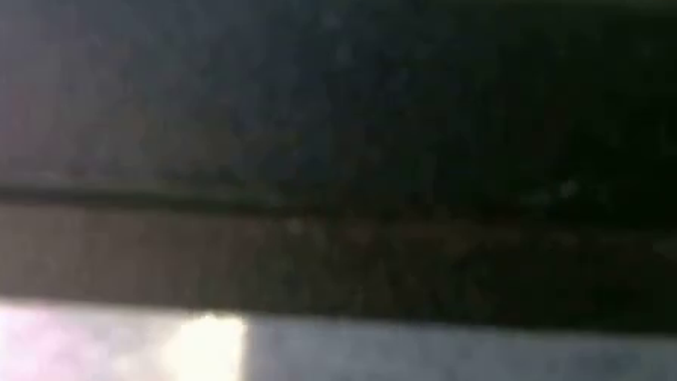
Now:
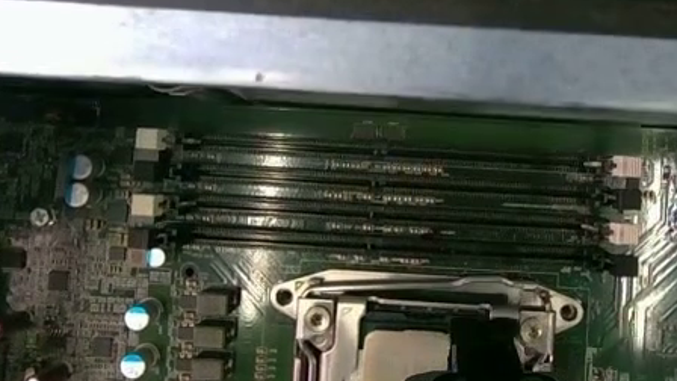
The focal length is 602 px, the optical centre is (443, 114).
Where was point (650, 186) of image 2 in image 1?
out of view
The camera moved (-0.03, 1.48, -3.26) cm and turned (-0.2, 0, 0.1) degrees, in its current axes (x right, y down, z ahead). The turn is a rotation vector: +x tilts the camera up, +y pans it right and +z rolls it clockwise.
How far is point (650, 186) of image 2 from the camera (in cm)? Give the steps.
Match in image 1: out of view, so can't triangulate
Depth ≈ 20.2 cm
